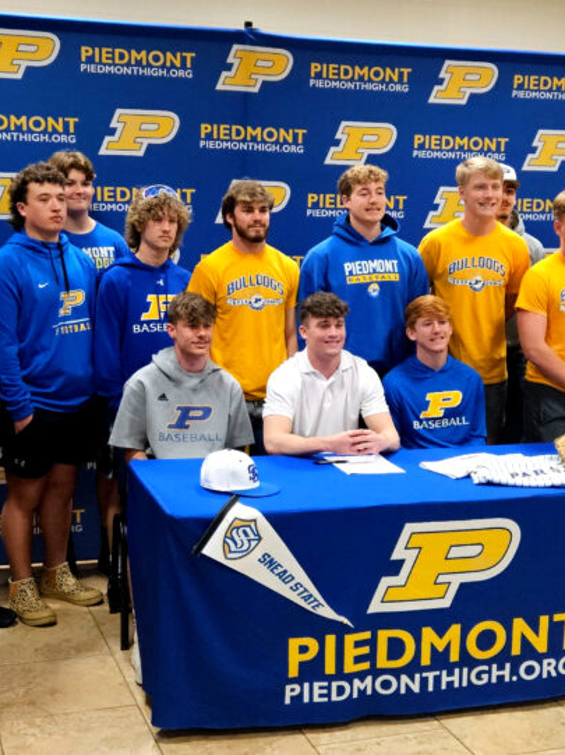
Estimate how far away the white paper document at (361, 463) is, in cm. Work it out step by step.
Opposite edges: (321, 463), (394, 464)
True size ≈ 23.5 cm
Apparent size = √((394 − 321)² + (464 − 463)²) = 73 px
Focal length ≈ 1040 px
Distance from the camera = focal length × true size / apparent size = 1040 × 23.5 / 73 = 334.8 cm
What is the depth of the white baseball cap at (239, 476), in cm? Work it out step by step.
Opposite edges: (199, 476), (278, 488)
True size ≈ 22.7 cm
Apparent size = √((278 − 199)² + (488 − 476)²) = 80 px
Distance from the camera = focal length × true size / apparent size = 1040 × 22.7 / 80 = 295.1 cm
